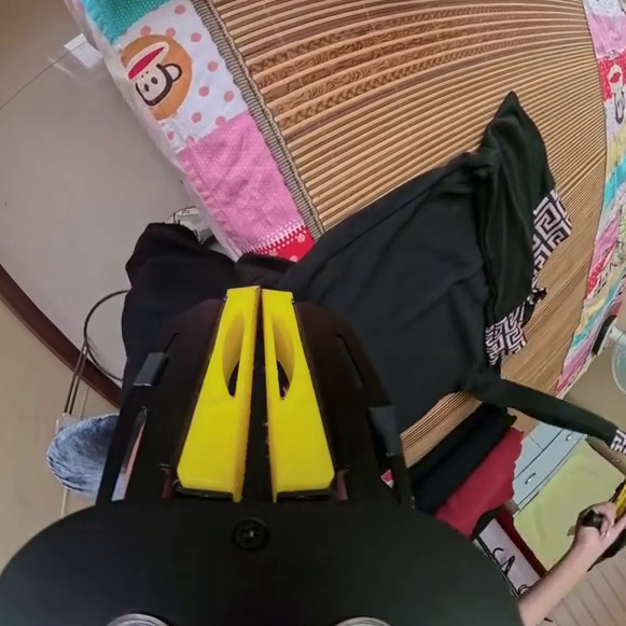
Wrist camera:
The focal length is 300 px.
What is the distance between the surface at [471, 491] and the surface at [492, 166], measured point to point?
The direct distance between the surface at [471, 491] and the surface at [492, 166] works out to 0.723 m.
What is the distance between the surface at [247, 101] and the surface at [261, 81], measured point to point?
The direct distance between the surface at [247, 101] and the surface at [261, 81] works out to 0.022 m.
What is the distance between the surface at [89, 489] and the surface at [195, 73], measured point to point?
The direct distance between the surface at [89, 489] and the surface at [195, 73] works out to 0.784 m.
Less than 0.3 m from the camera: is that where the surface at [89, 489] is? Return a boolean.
False
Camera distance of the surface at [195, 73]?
Relative to the camera, the surface at [195, 73] sits at a depth of 0.180 m.
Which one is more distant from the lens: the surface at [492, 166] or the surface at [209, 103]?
Between the surface at [492, 166] and the surface at [209, 103], the object deeper in the scene is the surface at [492, 166].
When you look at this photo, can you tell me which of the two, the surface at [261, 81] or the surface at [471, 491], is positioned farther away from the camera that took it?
Given the surface at [261, 81] and the surface at [471, 491], the farther one from the lens is the surface at [471, 491].
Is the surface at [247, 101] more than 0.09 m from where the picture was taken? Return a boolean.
True
